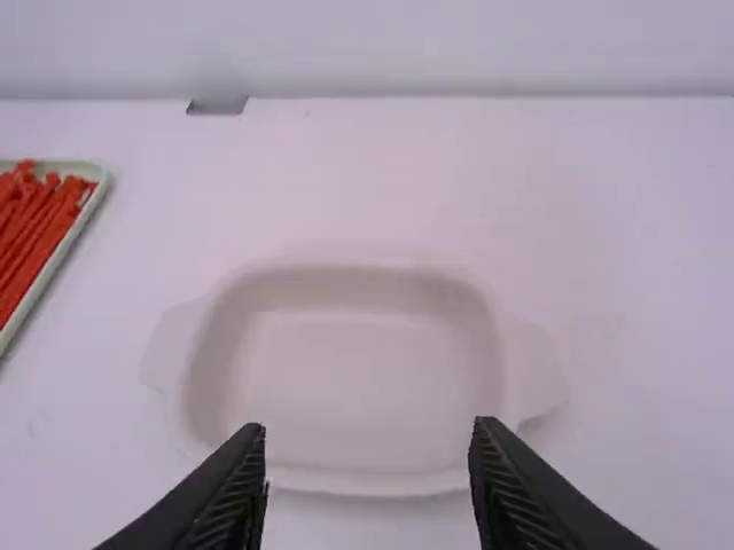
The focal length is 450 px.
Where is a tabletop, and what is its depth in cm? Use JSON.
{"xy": [596, 172], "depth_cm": 40.1}
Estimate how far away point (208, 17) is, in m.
0.46
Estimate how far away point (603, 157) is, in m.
0.41
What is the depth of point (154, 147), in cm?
45.9
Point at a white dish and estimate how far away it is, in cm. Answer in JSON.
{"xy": [344, 281], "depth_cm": 31.1}
